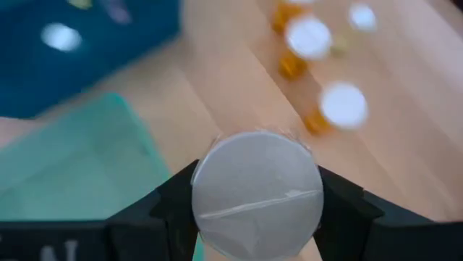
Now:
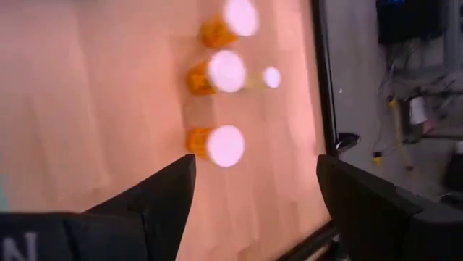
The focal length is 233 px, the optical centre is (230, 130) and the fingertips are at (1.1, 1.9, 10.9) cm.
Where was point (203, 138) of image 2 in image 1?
[317, 109]
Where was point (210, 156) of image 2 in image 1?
[330, 123]
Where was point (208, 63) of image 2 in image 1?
[287, 41]
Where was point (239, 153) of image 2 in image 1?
[362, 106]
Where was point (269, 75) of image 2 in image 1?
[357, 18]
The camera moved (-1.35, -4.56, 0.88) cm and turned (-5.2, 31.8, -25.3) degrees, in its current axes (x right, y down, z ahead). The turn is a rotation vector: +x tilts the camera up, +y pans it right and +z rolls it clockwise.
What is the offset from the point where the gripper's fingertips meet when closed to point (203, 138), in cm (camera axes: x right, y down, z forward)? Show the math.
In image 1: (317, 109)
Lens distortion: small
Corrected for the turn = (317, 109) rotated by (5.2, -31.8, 25.3) degrees = (193, 99)
Shift in y = 99 - 138 = -39 px
Pixels from centre = 99 - 130 = -31 px
Depth = (focal length × move down - pixels from centre × move ahead) / shift = (233 × (-4.56) - (-31) × 0.88) / (-39) = (-1062.48 - (-27.28)) / (-39) = -1035.2 / (-39) = 26.5 cm
Right of the camera = (x - centre x) × depth / focal length = (203 - 230) × 26.5 / 233 = -3.1 cm
Down from the camera = (y - centre y) × depth / focal length = (138 - 130) × 26.5 / 233 = 0.9 cm
Offset = (right, down, depth) - fingertips = (-3.1, 0.9, 26.5) - (1.1, 1.9, 10.9) = (-4.2, -1.0, 15.6) cm
Between the fingers? no
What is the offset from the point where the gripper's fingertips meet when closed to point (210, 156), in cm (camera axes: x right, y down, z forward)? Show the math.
In image 1: (330, 123)
Lens distortion: small
Corrected for the turn = (330, 123) rotated by (5.2, -31.8, 25.3) degrees = (197, 116)
Shift in y = 116 - 156 = -40 px
Pixels from centre = 116 - 130 = -14 px
Depth = (focal length × move down - pixels from centre × move ahead) / shift = (233 × (-4.56) - (-14) × 0.88) / (-40) = (-1062.48 - (-12.32)) / (-40) = -1050.16 / (-40) = 26.3 cm
Right of the camera = (x - centre x) × depth / focal length = (210 - 230) × 26.3 / 233 = -2.3 cm
Down from the camera = (y - centre y) × depth / focal length = (156 - 130) × 26.3 / 233 = 2.9 cm
Offset = (right, down, depth) - fingertips = (-2.3, 2.9, 26.3) - (1.1, 1.9, 10.9) = (-3.4, 1.0, 15.4) cm
Between the fingers? no
